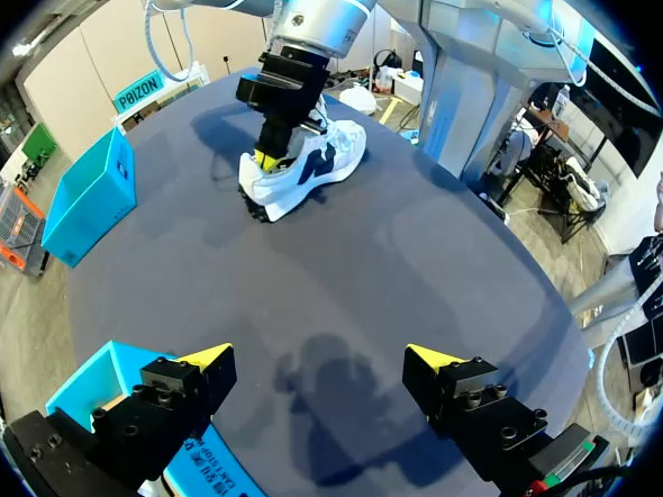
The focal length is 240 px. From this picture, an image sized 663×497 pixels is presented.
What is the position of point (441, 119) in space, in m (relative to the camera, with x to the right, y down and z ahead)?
(0.372, -0.435, 0.656)

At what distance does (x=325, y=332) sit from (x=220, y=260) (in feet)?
0.695

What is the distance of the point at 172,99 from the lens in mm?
1441

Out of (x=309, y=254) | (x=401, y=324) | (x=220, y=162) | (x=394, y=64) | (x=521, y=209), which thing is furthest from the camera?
(x=394, y=64)

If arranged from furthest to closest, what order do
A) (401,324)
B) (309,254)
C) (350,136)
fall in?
(350,136) → (309,254) → (401,324)

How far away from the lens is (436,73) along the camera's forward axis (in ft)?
1.949

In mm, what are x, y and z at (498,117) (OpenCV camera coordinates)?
(538, -424, 534)

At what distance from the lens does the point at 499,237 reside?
15.32 inches

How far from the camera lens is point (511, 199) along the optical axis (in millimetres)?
1454

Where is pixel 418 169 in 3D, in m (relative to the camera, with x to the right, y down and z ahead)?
(0.189, -0.172, 0.472)

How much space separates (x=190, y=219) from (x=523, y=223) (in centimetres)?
197.3

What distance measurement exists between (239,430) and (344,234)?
1.142 ft

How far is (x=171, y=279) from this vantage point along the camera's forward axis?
35.4 cm

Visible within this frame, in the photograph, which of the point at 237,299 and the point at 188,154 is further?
the point at 188,154

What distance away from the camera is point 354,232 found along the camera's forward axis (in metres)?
0.395

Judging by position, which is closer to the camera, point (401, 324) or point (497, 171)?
point (401, 324)

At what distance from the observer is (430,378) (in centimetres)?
7.9

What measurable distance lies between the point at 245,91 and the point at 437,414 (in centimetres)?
29.6

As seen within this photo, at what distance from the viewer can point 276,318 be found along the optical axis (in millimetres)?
326

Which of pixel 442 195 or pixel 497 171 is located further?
pixel 497 171

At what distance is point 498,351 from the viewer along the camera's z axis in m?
0.289

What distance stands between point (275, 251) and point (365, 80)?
2645 millimetres

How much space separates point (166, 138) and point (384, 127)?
26.96 inches
